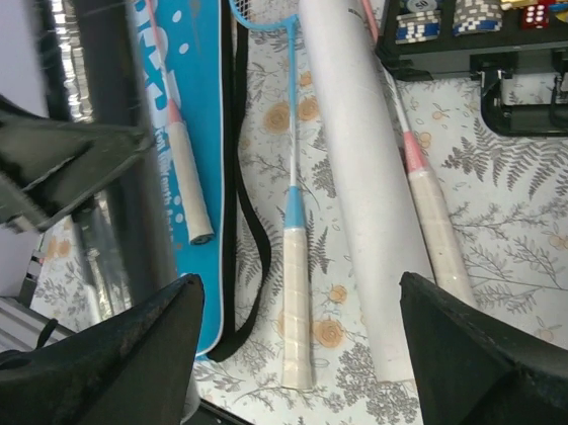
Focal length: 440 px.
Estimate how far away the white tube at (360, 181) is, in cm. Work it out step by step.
Actual span ≈ 6.3 cm
Opposite edges: (335, 187), (404, 172)
Span in pixels = √((404 - 335)² + (187 - 172)²) = 71 px
Distance = focal length · actual span / span in pixels = 440 · 6.3 / 71 = 39.0 cm
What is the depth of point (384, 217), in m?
0.37
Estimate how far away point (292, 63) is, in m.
0.52
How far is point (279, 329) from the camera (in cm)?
46.4
